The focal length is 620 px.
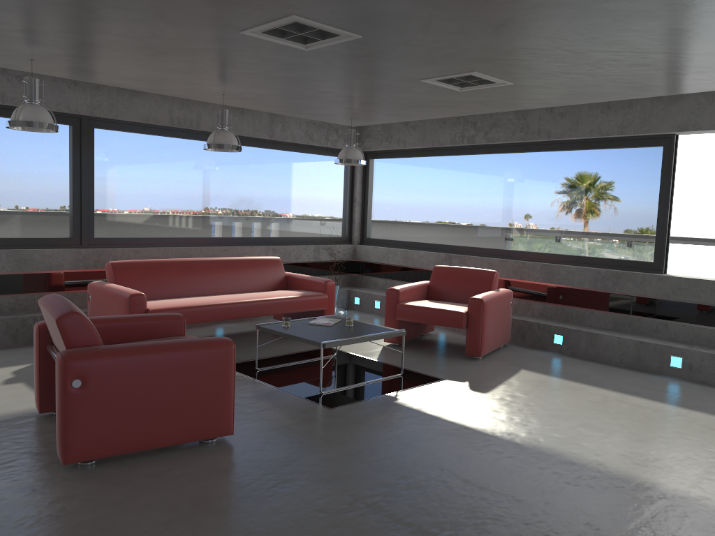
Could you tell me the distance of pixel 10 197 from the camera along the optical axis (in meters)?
6.59

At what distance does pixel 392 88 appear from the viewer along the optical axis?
563 centimetres

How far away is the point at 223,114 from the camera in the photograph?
6.27 metres

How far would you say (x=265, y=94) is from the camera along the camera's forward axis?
20.4ft

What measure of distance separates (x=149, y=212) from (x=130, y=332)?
3.45 meters

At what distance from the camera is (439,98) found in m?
6.02

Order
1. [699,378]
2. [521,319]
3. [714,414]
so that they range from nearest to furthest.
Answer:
[714,414] → [699,378] → [521,319]

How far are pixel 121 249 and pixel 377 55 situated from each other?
430 cm

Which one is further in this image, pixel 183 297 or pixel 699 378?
pixel 183 297

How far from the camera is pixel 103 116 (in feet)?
23.1

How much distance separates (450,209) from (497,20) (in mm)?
5308

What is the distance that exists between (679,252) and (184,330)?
7122 mm

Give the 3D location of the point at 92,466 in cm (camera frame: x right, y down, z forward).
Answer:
(-152, 114, 355)

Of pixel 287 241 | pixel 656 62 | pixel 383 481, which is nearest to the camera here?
pixel 383 481

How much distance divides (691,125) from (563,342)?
8.63 ft

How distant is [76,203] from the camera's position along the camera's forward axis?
700 centimetres

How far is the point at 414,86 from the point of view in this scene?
5527 mm

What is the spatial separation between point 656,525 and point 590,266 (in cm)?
450

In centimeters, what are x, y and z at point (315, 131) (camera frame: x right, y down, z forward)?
(-62, -202, 918)

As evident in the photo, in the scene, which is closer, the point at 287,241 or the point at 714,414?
the point at 714,414

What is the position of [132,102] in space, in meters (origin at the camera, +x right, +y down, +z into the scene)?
(-2.63, -1.94, 7.24)

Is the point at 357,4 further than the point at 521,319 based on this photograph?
No

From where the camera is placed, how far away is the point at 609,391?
18.2 ft
